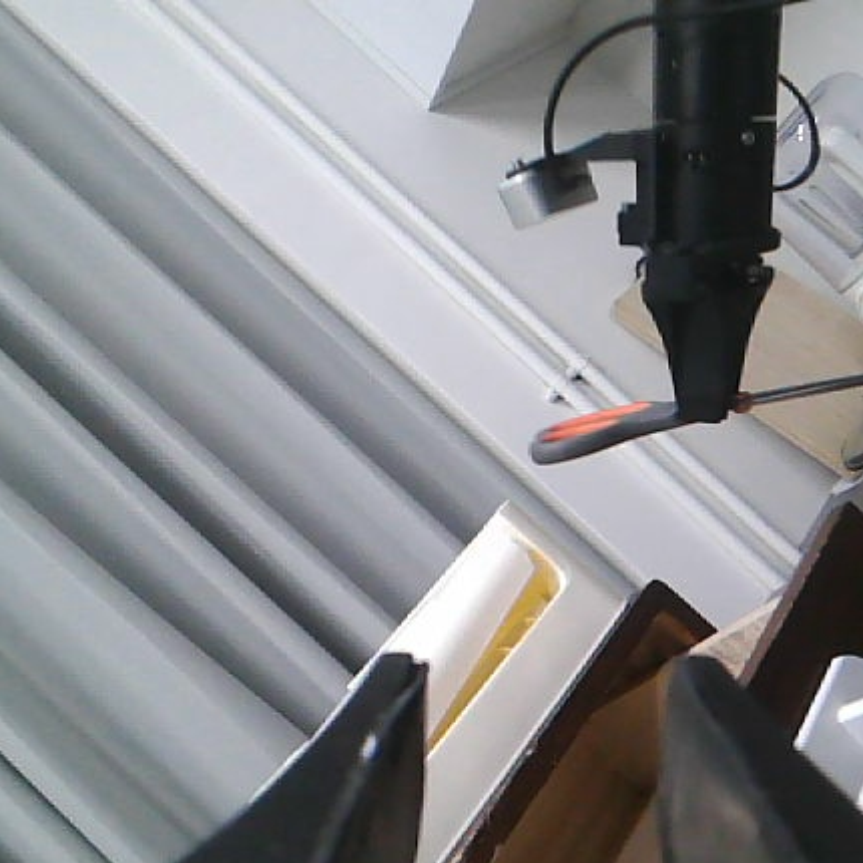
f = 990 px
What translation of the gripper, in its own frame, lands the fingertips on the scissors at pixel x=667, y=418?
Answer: 6.5 centimetres right, 8.5 centimetres down, 35.5 centimetres forward
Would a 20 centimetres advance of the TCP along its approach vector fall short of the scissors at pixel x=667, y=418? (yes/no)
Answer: yes
